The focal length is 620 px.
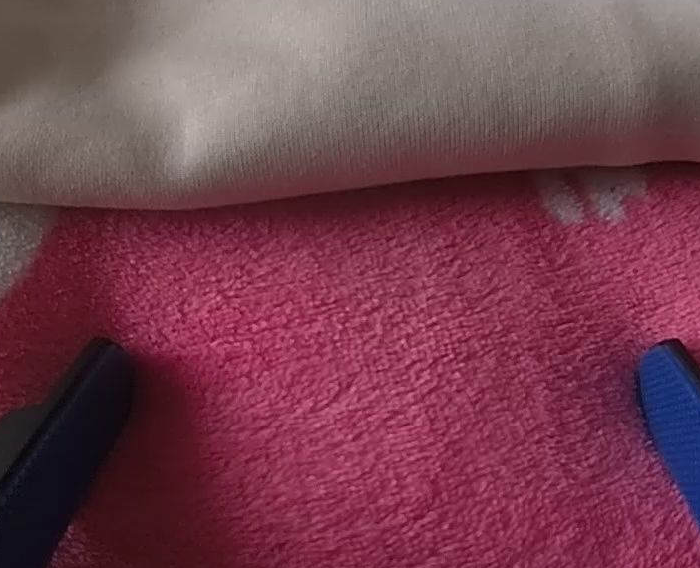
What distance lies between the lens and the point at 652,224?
14.3cm

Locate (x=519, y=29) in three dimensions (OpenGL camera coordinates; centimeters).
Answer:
(3.7, 5.5, -12.3)

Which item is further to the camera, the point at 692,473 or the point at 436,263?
the point at 436,263

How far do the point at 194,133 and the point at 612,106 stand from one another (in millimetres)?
91

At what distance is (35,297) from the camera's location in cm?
12.3

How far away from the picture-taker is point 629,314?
0.13 m

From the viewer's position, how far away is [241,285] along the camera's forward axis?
131 millimetres

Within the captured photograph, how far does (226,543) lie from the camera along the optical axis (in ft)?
0.34

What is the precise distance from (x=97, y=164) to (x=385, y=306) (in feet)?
0.22

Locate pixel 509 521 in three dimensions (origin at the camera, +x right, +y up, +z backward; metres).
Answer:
(0.029, -0.046, -0.109)

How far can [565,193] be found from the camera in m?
0.15

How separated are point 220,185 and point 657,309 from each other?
102mm

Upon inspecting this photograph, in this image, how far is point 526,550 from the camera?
0.11m

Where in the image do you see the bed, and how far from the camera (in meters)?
(377,407), 0.120 meters

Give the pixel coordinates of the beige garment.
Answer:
(336, 29)

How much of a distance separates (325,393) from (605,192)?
0.09 meters

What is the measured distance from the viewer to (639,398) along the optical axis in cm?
12.1

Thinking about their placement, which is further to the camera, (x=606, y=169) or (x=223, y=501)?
(x=606, y=169)
